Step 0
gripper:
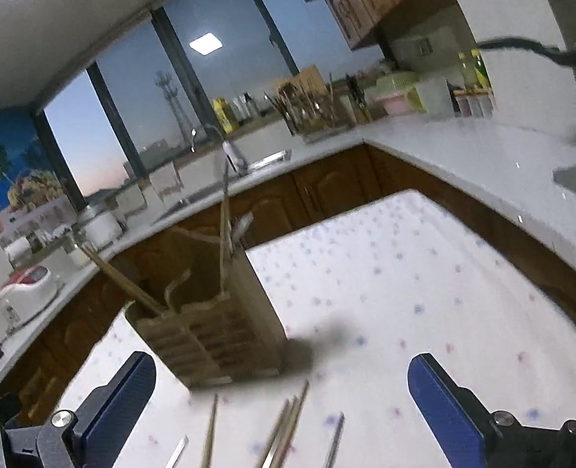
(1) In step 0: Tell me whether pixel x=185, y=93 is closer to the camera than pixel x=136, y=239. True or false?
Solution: false
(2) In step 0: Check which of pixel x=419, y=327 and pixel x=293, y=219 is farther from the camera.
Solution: pixel x=293, y=219
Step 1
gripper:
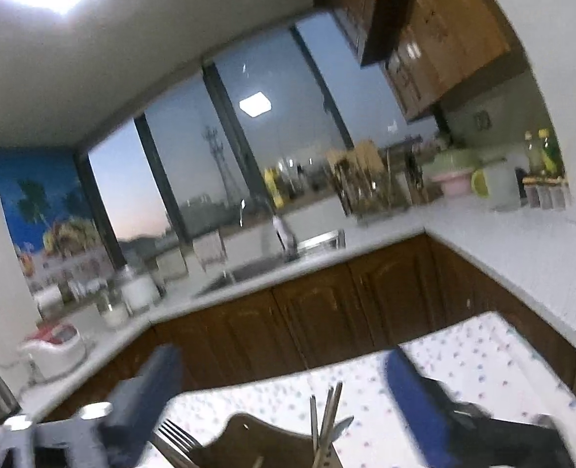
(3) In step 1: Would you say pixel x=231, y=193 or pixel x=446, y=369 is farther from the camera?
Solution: pixel x=231, y=193
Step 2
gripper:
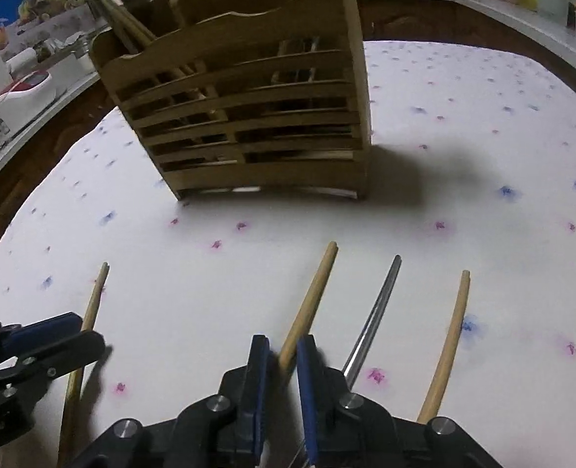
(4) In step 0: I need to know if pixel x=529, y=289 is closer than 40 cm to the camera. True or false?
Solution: true
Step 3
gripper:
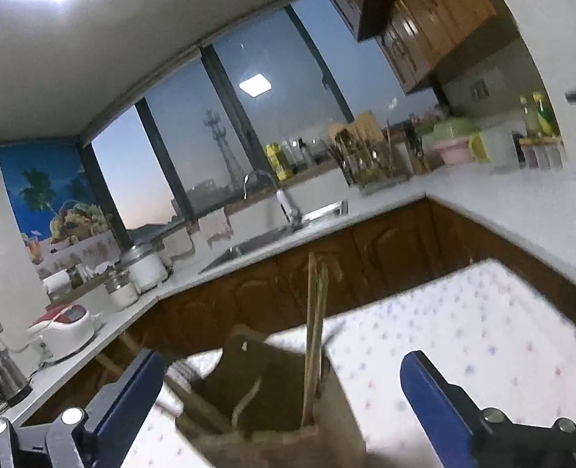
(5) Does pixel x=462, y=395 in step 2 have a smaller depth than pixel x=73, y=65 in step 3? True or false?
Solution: true
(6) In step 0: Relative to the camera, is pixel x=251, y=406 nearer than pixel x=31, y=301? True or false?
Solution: true
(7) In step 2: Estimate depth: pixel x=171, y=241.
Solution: approximately 18.8 cm
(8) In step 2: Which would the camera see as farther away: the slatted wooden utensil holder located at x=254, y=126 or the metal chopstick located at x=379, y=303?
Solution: the slatted wooden utensil holder
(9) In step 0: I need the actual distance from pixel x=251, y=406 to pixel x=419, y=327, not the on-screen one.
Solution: approximately 19.7 cm
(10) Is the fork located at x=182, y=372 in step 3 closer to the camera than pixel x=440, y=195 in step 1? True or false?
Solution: true
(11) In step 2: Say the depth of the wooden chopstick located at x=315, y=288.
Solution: approximately 14.0 cm
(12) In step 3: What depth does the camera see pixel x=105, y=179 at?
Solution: approximately 223.1 cm
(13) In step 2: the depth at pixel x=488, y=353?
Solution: approximately 9.9 cm
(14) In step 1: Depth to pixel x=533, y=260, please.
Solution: approximately 47.8 cm
